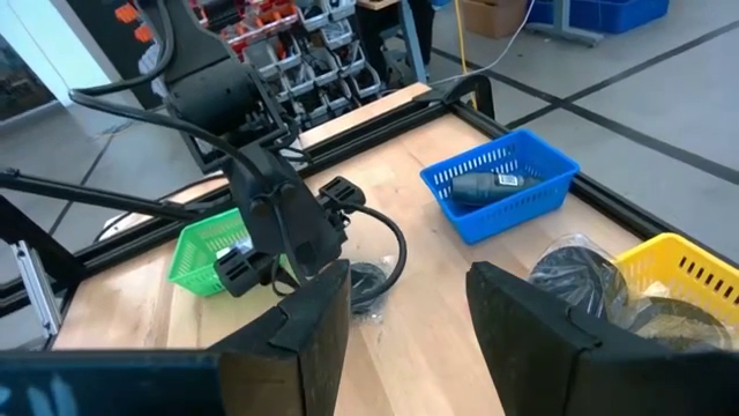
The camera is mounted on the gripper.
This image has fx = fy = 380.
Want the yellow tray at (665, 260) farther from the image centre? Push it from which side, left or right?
left
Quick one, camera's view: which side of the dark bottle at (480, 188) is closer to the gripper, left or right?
left
